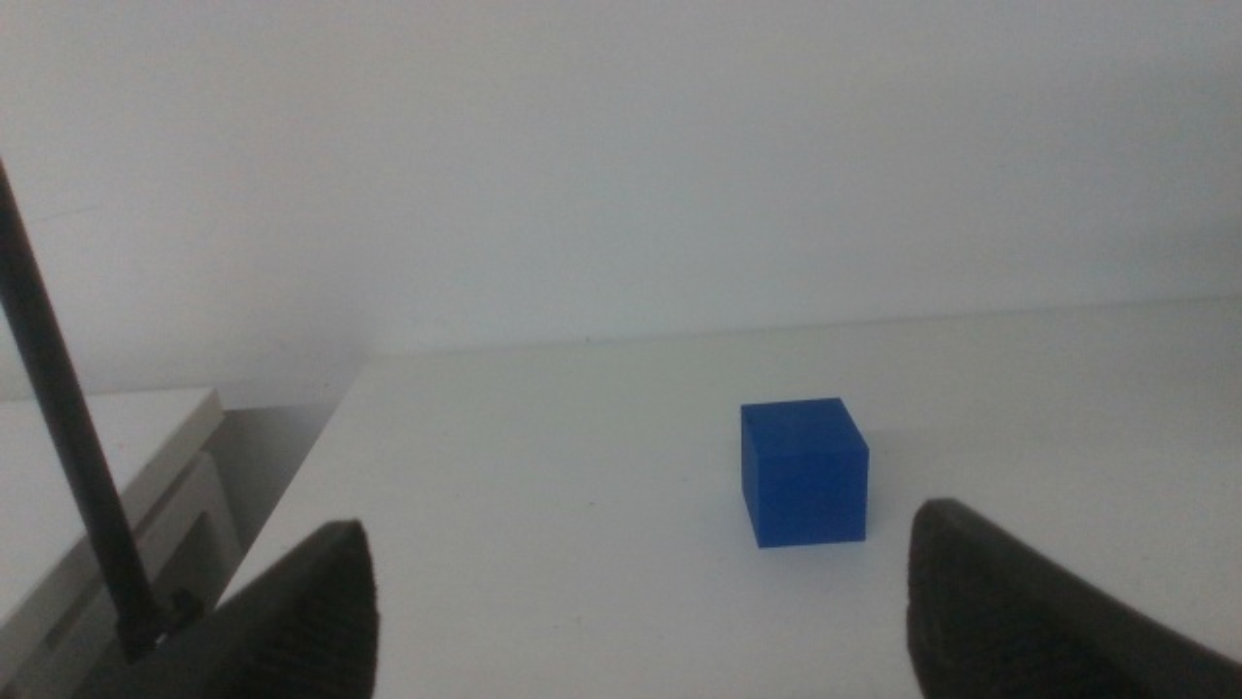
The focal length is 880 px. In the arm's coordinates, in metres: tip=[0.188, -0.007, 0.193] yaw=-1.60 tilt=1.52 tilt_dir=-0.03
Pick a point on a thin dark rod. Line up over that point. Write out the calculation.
Thin dark rod: pixel (70, 420)
Where the gripper would land: below the image
Offset right in the image: about -0.275 m
Offset up in the image: about 0.282 m
Image right, in the arm's axes = (cos(yaw), sin(yaw)) = (cos(-1.60), sin(-1.60)) = (-0.029, -1.000)
Image up, in the arm's axes = (-sin(yaw), cos(yaw)) = (1.000, -0.029)
Move = offset right * image right + offset up * image up = -0.275 * (-0.029, -1.000) + 0.282 * (1.000, -0.029) = (0.290, 0.267) m
Goal = tip + move = (0.188, -0.007) + (0.290, 0.267) = (0.478, 0.260) m
Length of the move = sqrt(0.290^2 + 0.267^2) = 0.394 m
Already lined up (within 0.02 m)? 0.394 >= 0.02, so no
